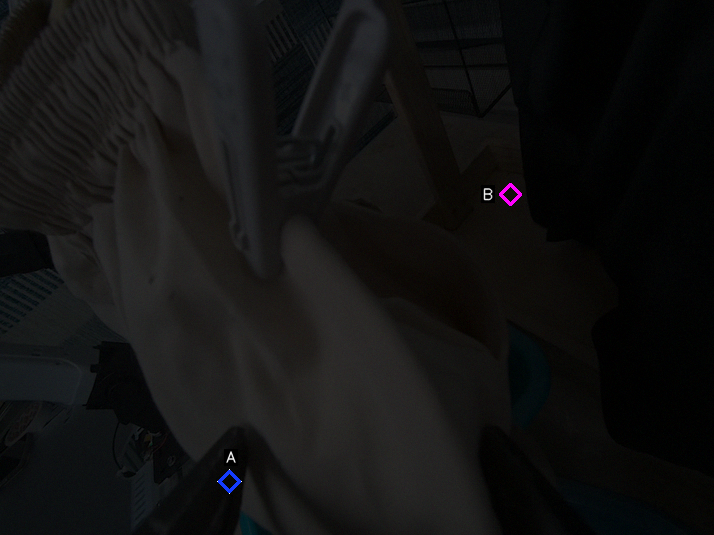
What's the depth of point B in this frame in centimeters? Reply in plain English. Somewhere near 49.3 cm.
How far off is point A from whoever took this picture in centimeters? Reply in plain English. I'd say 8.4 cm.
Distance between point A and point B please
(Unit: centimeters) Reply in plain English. approx 50.6 cm
